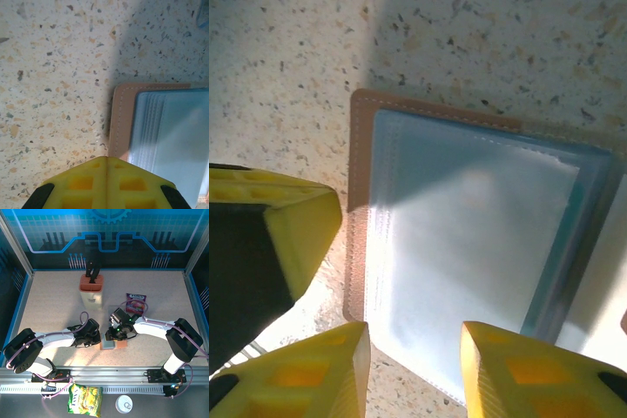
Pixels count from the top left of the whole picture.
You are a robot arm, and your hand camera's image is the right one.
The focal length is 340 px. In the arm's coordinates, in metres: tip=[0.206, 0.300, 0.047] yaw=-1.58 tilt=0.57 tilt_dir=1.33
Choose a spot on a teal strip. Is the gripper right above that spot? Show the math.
Teal strip: at (552, 266)
Where the gripper would land: (449, 300)
Error right in the image ≈ 0.030 m
Error up in the image ≈ 0.020 m
Image right, in the arm's axes = (cos(yaw), sin(yaw)) = (cos(-1.58), sin(-1.58)) = (-0.009, -1.000)
Image up, in the arm's axes = (-sin(yaw), cos(yaw)) = (1.000, -0.009)
Move = error right × image right + error up × image up = 0.030 × (-0.009, -1.000) + 0.020 × (1.000, -0.009) = (0.020, -0.030) m
New position = tip + move = (0.206, 0.300) + (0.020, -0.030) = (0.226, 0.270) m
Length of the move = √(0.020² + (-0.030)²) = 0.036 m
Lined up (within 0.02 m)? 0.036 ≥ 0.02, so no
